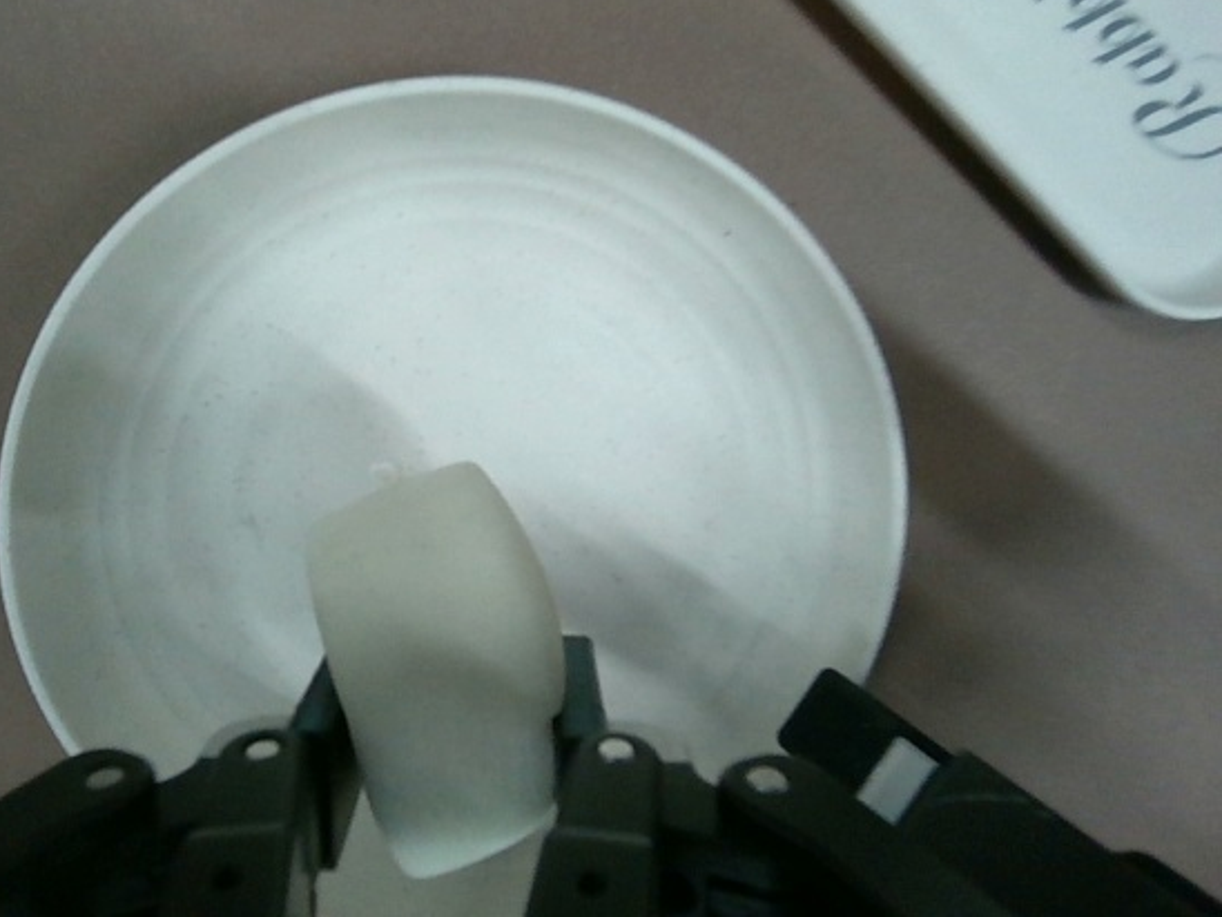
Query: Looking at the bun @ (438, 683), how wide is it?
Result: 3 cm
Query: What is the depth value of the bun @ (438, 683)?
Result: 13 cm
